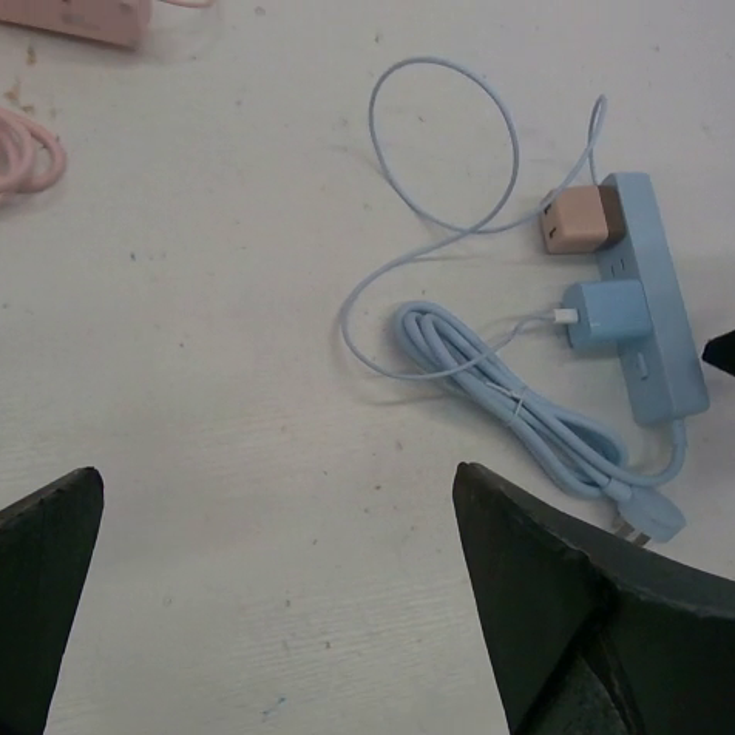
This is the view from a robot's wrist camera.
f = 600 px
> how far is the hand from the brown plug at the finger tips
A: 71.7 centimeters
B: 33.9 centimeters
B
